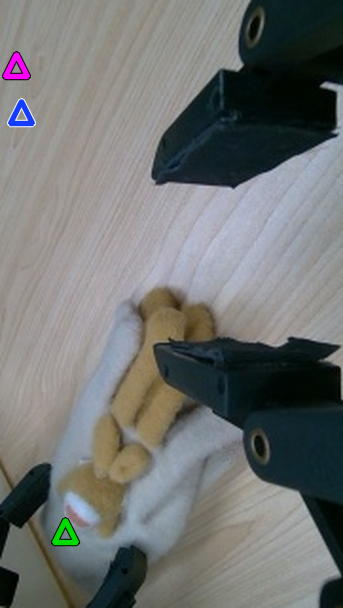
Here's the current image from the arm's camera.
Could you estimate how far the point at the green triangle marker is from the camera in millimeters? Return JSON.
{"result_mm": 250}
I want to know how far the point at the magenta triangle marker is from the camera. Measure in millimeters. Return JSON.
{"result_mm": 291}
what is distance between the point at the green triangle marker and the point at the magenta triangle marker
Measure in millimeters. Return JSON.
{"result_mm": 319}
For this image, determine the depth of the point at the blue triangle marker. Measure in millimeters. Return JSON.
{"result_mm": 294}
